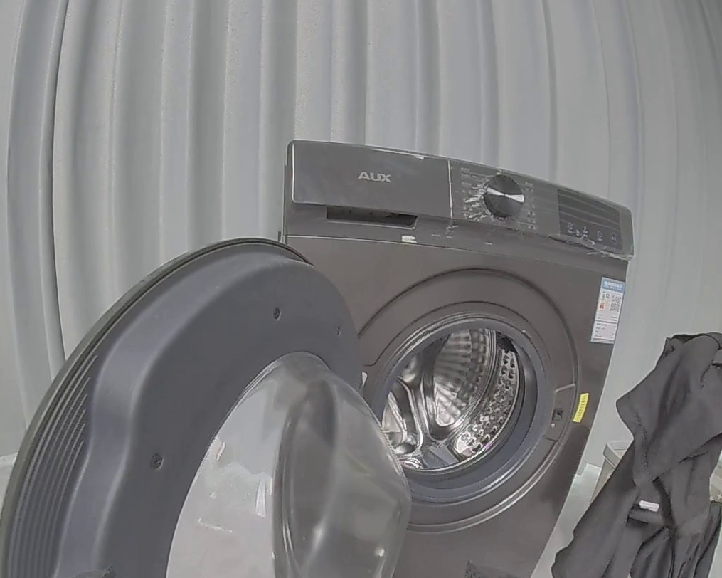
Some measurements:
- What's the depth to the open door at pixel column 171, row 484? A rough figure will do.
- About 15 cm
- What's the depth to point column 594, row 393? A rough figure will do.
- About 63 cm
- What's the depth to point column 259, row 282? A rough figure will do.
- About 23 cm
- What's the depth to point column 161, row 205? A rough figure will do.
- About 91 cm
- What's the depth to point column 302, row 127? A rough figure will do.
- About 100 cm
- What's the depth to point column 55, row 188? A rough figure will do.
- About 80 cm
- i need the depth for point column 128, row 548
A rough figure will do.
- About 12 cm
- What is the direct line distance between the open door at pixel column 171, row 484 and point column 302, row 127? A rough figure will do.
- About 101 cm
